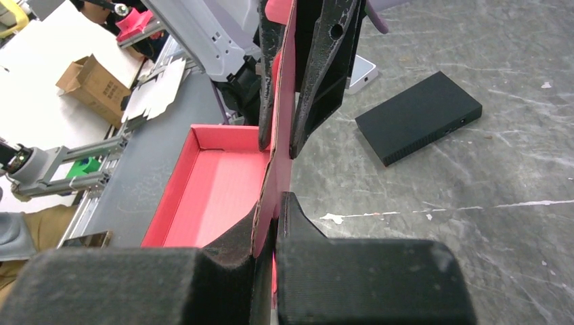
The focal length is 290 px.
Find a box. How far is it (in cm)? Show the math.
Position in the image: (86, 82)
Edges: (87, 106), (109, 71)
Size in pixels = √((109 − 87)² + (106 − 71)²) = 41 px
Actual size ≈ 34.9 cm
Depth = focal length × actual size ÷ size in pixels = 290 × 34.9 ÷ 41 = 246.9 cm
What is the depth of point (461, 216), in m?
0.373
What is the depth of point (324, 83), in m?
0.207
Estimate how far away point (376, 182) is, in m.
0.449
